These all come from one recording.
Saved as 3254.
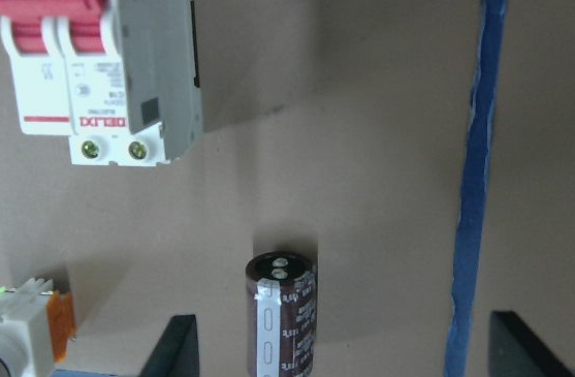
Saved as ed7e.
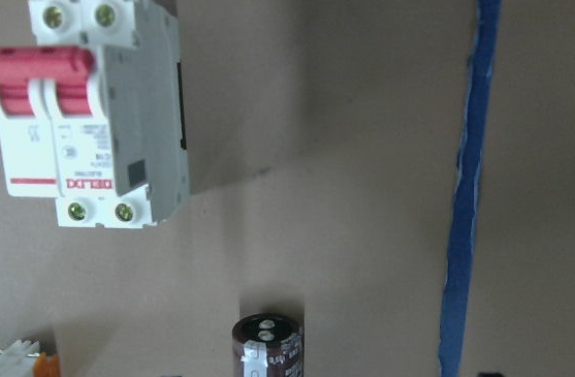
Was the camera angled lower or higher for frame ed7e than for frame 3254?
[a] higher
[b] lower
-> [a]
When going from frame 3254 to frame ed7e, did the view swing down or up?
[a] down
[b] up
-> [b]
